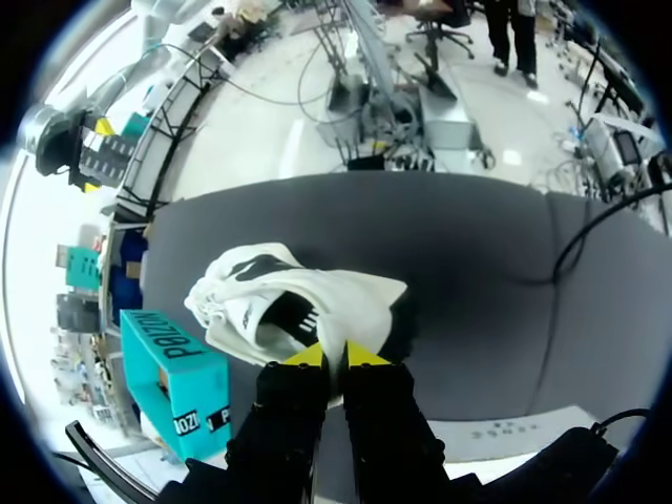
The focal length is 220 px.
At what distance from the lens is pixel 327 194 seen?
384mm

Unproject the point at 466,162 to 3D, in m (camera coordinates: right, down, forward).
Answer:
(0.651, -0.479, 0.902)

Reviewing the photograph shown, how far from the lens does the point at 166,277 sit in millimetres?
563

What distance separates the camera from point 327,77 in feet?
5.002

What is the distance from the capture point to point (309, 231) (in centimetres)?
38.4

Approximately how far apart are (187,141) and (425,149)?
3.059 m

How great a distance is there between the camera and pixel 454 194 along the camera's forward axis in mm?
304

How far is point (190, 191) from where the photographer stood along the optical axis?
192.7 centimetres

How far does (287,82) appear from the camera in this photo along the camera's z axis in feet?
5.612

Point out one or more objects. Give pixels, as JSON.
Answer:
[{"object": "sneaker", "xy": [289, 310]}]

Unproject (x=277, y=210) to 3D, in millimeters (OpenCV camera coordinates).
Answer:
(-117, -93, 420)

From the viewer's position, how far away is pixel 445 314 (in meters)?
0.283

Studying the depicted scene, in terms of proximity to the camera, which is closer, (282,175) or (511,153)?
(511,153)

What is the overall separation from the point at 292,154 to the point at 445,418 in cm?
163.8

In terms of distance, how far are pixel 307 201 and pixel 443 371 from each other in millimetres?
367

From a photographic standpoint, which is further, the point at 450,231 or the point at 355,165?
the point at 355,165

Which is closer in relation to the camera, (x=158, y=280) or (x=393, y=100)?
(x=158, y=280)

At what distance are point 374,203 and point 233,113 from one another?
8.295 feet
